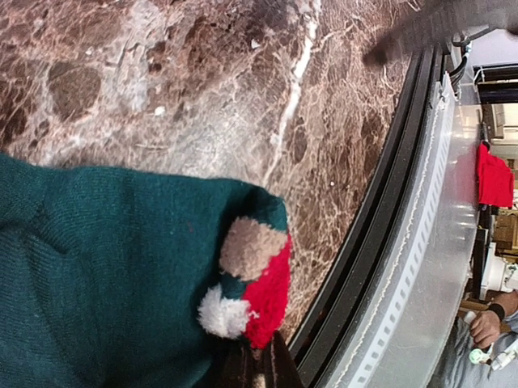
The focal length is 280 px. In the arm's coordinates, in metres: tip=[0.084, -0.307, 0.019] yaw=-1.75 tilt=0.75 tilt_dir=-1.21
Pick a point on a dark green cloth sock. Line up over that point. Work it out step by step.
Dark green cloth sock: pixel (110, 250)
Where the gripper would land: (240, 328)
Error right in the picture: about -0.045 m
Error up in the picture: about 0.041 m
Picture right, in the arm's axes = (cos(yaw), sin(yaw)) = (cos(-1.75), sin(-1.75)) = (-0.178, -0.984)
Picture up, in the arm's axes = (-sin(yaw), cos(yaw)) = (0.984, -0.178)
Move = error right * picture right + error up * picture up = -0.045 * (-0.178, -0.984) + 0.041 * (0.984, -0.178) = (0.048, 0.037) m
Goal = tip + move = (0.084, -0.307) + (0.048, 0.037) = (0.132, -0.270) m
Length of the move = sqrt(0.048^2 + 0.037^2) = 0.061 m
Lined up before moving (within 0.02 m)? 0.061 >= 0.02, so no
